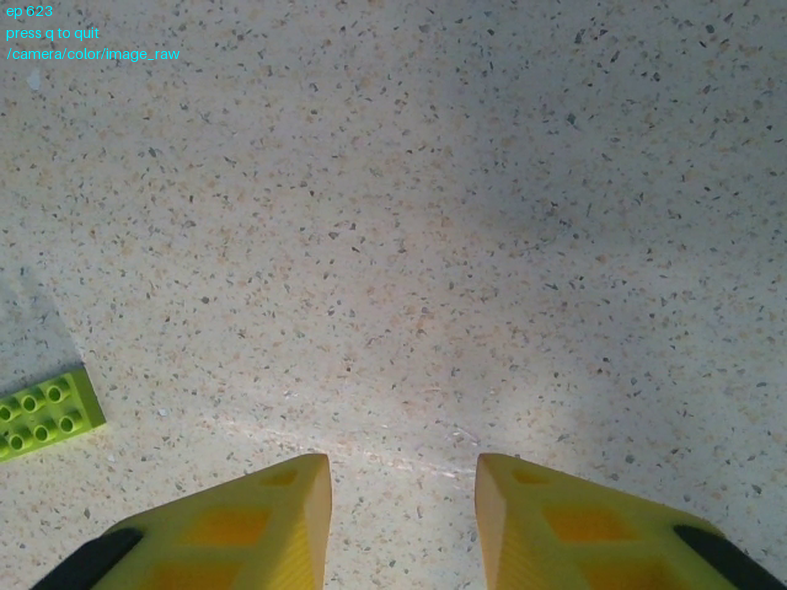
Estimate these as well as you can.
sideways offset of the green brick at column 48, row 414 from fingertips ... Left 7.0 inches.
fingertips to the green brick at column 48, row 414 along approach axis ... 4.8 inches.
